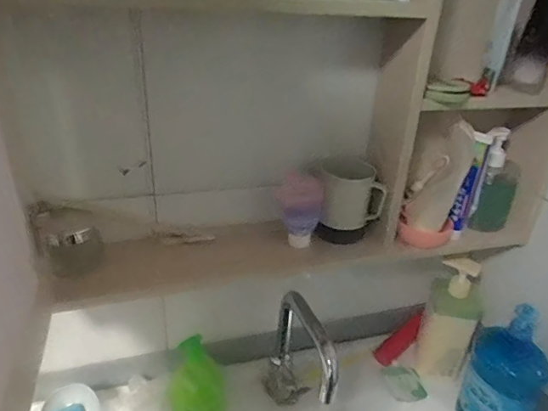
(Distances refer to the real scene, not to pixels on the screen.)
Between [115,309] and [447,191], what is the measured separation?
53.2 centimetres

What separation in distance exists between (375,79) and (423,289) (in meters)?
0.402

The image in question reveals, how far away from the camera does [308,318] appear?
2.167 ft

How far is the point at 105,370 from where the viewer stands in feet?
2.647

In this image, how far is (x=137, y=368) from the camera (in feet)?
2.694

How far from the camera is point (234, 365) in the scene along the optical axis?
30.99 inches

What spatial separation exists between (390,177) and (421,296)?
11.67 inches

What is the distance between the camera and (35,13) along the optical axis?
0.548 metres

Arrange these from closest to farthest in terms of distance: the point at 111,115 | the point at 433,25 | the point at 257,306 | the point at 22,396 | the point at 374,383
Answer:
1. the point at 22,396
2. the point at 433,25
3. the point at 111,115
4. the point at 257,306
5. the point at 374,383

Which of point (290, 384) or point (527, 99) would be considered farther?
point (290, 384)

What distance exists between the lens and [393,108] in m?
0.641

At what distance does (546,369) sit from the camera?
0.669 m

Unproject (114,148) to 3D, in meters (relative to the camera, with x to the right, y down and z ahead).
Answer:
(-0.206, -0.074, 0.627)

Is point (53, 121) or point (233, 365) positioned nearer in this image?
point (53, 121)

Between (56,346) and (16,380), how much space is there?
0.359 metres

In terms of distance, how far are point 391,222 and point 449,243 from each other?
99mm

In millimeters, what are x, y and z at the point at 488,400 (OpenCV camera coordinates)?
(330, 299, 709)

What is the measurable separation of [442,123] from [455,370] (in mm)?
456

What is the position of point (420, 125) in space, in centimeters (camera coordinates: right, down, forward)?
(20.1, -11.1, 64.3)

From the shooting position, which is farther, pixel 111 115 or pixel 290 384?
pixel 290 384

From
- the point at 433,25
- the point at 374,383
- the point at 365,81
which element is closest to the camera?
the point at 433,25

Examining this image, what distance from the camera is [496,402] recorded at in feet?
2.289

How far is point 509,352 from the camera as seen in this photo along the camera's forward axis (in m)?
0.674
